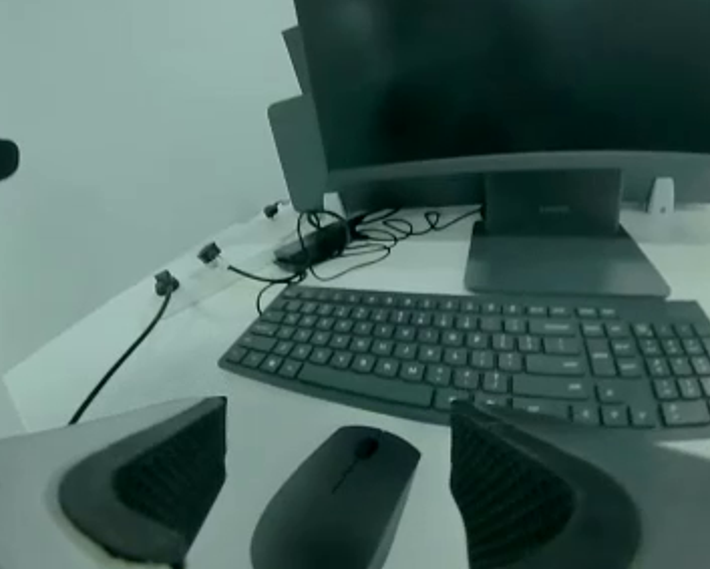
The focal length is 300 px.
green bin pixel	no green bin in view
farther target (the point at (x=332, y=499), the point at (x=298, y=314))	the point at (x=298, y=314)
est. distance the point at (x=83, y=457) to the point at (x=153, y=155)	144 cm
